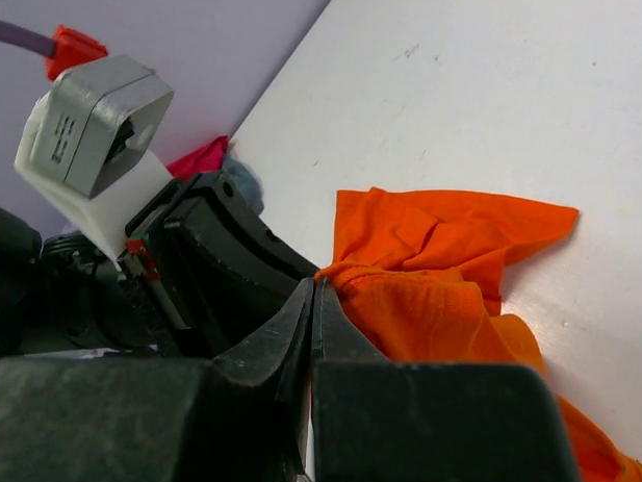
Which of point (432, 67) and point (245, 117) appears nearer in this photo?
point (432, 67)

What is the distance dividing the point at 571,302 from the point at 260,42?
0.635 m

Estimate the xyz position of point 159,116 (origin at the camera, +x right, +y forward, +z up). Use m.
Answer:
(-0.067, 0.169, 0.052)

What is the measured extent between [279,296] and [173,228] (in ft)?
0.183

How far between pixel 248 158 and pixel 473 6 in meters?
0.414

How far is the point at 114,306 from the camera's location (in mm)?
195

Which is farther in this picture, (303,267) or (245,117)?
(245,117)

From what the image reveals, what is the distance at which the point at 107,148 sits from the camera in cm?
14.2

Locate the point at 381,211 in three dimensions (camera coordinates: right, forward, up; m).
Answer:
(0.074, 0.502, 0.036)

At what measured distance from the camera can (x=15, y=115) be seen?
55.2 centimetres

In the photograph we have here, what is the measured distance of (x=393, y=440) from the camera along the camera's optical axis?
0.098ft

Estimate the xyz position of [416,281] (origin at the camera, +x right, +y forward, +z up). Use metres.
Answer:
(0.039, 0.164, -0.016)

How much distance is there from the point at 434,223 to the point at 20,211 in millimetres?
588

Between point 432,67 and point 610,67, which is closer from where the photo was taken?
point 610,67

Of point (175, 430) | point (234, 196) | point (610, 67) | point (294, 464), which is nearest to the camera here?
point (175, 430)

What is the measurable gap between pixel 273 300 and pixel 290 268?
20 mm

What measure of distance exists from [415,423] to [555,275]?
0.415m

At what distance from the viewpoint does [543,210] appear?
0.409 metres

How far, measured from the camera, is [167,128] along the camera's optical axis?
2.241 ft

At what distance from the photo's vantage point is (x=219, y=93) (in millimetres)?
712

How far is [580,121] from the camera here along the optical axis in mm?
426

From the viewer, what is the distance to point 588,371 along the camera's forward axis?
34.3cm

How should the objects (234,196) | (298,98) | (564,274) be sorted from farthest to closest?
1. (298,98)
2. (564,274)
3. (234,196)
